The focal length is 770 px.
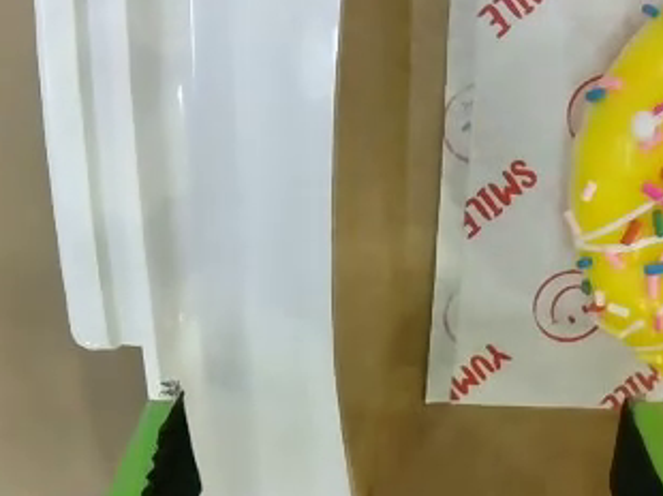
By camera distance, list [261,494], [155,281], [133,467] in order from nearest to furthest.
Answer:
[133,467]
[155,281]
[261,494]

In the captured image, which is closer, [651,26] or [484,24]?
[651,26]

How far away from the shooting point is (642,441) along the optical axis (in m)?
0.119

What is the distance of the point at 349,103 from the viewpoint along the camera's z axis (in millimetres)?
136

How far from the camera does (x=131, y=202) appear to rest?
15.7 centimetres

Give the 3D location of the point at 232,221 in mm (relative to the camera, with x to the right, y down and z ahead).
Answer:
(-22, -6, 174)

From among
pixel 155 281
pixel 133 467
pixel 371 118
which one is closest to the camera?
pixel 133 467

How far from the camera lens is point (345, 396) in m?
0.153

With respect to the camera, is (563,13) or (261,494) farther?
(261,494)

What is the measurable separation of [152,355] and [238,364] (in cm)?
2.5

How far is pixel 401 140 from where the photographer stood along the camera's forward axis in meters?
0.156

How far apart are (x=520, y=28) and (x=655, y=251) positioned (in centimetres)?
5.3

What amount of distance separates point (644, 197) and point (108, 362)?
140 millimetres

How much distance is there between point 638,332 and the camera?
0.143 meters

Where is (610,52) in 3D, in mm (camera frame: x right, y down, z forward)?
(58, -40, 151)

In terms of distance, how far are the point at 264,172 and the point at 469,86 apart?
0.158ft

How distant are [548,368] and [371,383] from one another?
0.046 meters

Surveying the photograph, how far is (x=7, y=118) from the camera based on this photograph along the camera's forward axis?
0.587 feet

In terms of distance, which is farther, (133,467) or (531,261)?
(531,261)

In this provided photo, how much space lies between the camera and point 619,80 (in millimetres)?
132

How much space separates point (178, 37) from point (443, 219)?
6.9 cm

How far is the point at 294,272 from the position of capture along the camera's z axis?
177mm

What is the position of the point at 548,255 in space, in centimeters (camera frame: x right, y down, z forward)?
(4.8, 0.2, 16.8)
